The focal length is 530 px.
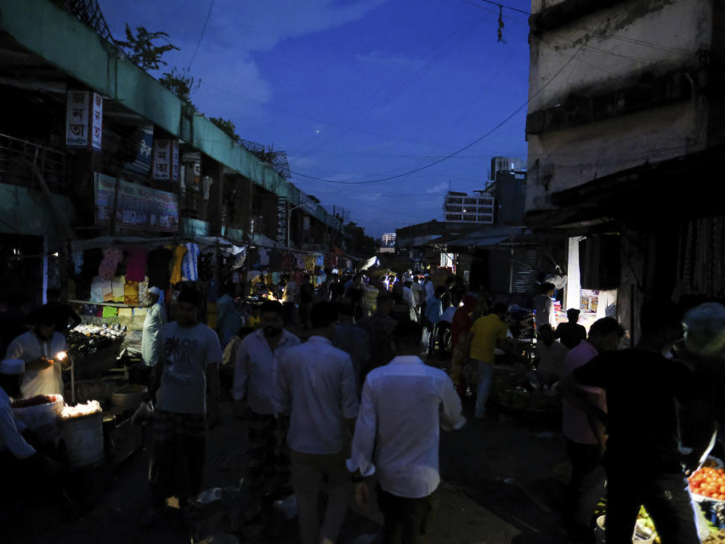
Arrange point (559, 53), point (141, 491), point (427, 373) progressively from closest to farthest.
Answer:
1. point (427, 373)
2. point (141, 491)
3. point (559, 53)

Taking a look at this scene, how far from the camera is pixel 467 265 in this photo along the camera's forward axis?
2474 centimetres

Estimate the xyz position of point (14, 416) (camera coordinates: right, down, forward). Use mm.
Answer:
(-3322, 1378, 5120)

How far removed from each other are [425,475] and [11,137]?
11.5m

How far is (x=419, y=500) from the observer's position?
3239 millimetres

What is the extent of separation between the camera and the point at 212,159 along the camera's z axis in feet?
64.7

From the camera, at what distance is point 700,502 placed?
4.55 m

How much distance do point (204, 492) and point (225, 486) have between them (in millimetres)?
286

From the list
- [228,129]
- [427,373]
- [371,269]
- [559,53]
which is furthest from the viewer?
[371,269]

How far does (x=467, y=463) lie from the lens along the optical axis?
6.62 metres

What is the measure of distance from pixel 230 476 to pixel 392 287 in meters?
17.6

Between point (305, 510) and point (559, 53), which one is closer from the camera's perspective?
point (305, 510)

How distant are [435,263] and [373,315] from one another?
3297 cm

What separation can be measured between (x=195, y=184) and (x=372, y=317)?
1502cm

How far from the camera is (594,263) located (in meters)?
8.10

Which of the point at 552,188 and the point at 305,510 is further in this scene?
the point at 552,188

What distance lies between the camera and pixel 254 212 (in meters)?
27.6

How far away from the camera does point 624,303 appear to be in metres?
8.40

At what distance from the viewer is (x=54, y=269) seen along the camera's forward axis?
1174 centimetres

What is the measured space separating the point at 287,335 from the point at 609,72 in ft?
27.0

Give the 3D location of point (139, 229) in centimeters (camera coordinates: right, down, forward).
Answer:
(-611, -115, 1461)

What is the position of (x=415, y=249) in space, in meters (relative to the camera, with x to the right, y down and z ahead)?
(4.89, -2.08, 48.51)
